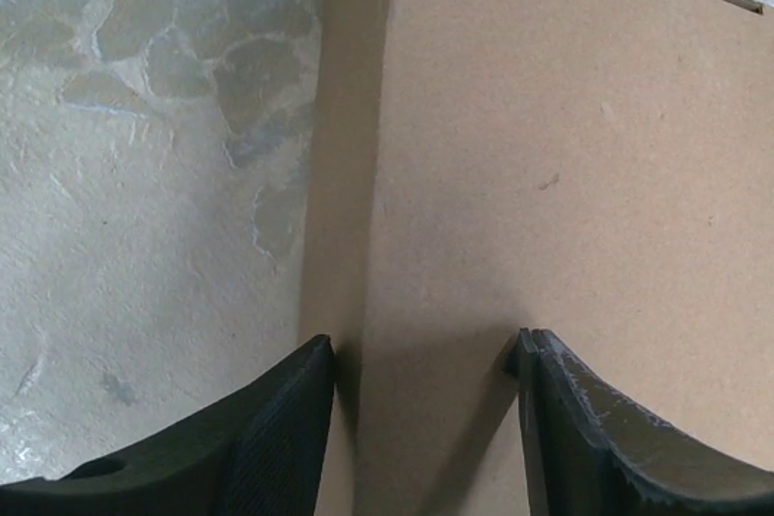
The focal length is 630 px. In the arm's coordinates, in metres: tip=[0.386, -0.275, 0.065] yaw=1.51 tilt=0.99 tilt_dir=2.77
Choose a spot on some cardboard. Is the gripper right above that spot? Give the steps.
Cardboard: at (597, 132)
Spot straight below the gripper: (434, 341)
Offset right in the picture: about 0.038 m
Offset up in the picture: about 0.051 m
Picture right, in the arm's axes = (cos(yaw), sin(yaw)) = (cos(1.51), sin(1.51)) = (0.061, 0.998)
Picture up, in the arm's axes = (-sin(yaw), cos(yaw)) = (-0.998, 0.061)
Move = offset right * picture right + offset up * picture up = 0.038 * (0.061, 0.998) + 0.051 * (-0.998, 0.061) = (-0.049, 0.041) m
Goal = tip + move = (0.386, -0.275) + (-0.049, 0.041) = (0.337, -0.234) m
Length of the move = sqrt((-0.049)^2 + 0.041^2) = 0.064 m
Lined up (within 0.02 m)? 0.064 >= 0.02, so no
